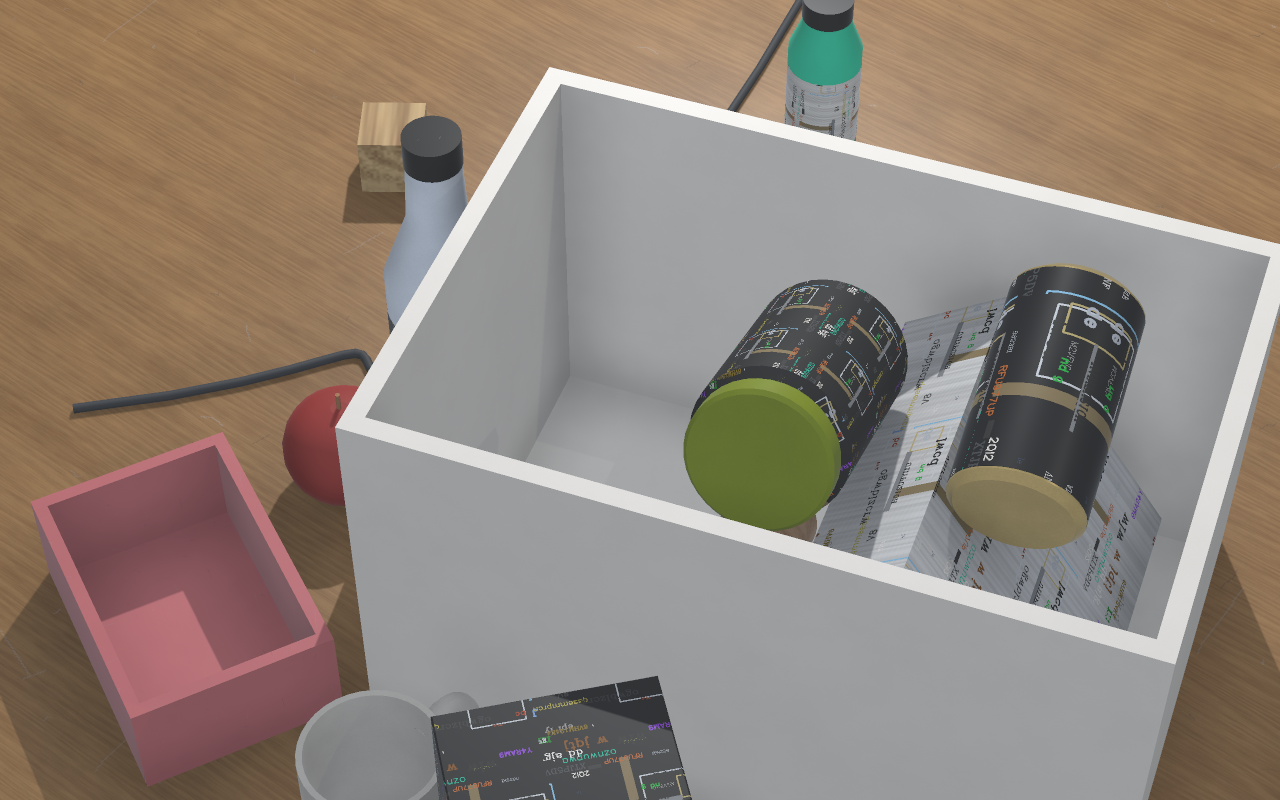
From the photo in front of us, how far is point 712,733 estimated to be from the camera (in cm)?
125.3

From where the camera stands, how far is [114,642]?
4.516 ft

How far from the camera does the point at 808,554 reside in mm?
1136

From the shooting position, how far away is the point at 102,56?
5.551ft

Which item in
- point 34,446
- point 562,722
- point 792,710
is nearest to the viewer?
point 562,722

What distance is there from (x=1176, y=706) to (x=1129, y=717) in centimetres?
22.9

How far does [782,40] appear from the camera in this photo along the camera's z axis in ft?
5.580

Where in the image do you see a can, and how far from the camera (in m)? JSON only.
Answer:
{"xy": [1046, 406], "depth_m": 1.202}

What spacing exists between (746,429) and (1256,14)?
0.691m

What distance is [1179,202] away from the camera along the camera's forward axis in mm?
1599

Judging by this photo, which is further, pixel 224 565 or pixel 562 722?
pixel 224 565

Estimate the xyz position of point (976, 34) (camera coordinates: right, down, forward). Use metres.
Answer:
(0.215, -0.234, 1.704)

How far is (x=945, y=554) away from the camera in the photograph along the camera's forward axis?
48.09 inches

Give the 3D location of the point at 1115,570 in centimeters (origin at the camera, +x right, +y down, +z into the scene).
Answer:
(23.9, 8.6, 133.7)

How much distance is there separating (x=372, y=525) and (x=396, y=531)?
0.012 m

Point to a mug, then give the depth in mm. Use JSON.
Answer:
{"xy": [372, 747], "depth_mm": 1249}

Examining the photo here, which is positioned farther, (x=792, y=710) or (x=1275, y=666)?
(x=1275, y=666)

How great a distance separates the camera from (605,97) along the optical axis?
133.6 cm

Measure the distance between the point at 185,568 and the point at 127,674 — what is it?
0.238ft
